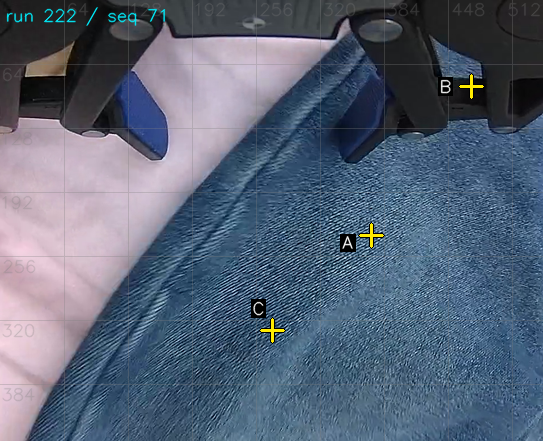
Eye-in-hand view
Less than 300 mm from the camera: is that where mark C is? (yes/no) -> yes
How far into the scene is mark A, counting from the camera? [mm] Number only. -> 185
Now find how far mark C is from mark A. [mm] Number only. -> 61
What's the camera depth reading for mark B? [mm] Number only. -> 94
